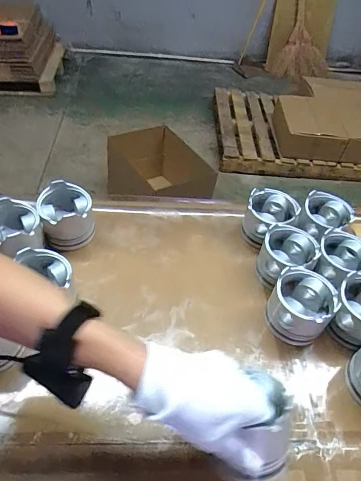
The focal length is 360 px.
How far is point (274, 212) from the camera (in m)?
0.636
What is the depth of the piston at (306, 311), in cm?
55.6
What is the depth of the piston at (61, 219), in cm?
64.4
